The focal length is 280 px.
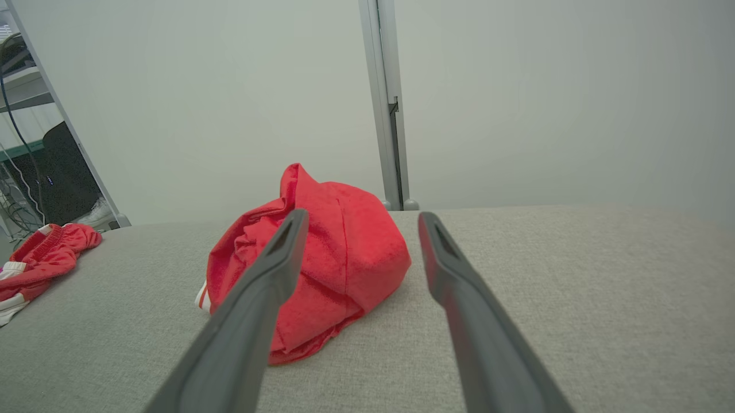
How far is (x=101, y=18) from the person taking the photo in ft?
2.183

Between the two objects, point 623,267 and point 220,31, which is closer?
point 623,267

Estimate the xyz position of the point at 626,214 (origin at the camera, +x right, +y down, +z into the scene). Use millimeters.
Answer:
(331, 15, 346)

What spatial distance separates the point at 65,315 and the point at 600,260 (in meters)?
0.596

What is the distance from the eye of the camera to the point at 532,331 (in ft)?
0.705

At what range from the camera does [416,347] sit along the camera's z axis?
217 mm

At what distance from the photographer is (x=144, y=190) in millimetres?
898

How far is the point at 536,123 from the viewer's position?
0.576m

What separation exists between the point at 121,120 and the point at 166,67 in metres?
0.251

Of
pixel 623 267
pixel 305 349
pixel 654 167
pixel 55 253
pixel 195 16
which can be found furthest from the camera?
pixel 195 16

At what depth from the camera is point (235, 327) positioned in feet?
0.200

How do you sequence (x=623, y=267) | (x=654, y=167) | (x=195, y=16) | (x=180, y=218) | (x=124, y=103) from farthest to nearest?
1. (x=180, y=218)
2. (x=124, y=103)
3. (x=195, y=16)
4. (x=654, y=167)
5. (x=623, y=267)

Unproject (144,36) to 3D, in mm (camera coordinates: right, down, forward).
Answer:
(-548, -414, 667)

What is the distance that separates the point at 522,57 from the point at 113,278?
76.5 cm

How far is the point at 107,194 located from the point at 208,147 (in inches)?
20.11

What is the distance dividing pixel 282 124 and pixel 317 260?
57.0 cm

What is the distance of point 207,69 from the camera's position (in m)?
0.673

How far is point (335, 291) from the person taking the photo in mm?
222

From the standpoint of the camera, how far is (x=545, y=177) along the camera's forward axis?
61.9 cm

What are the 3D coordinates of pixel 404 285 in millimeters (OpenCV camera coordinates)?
(38, 81, 277)

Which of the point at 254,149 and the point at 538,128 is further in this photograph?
the point at 254,149

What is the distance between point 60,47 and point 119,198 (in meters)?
0.470

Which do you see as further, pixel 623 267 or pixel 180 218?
pixel 180 218
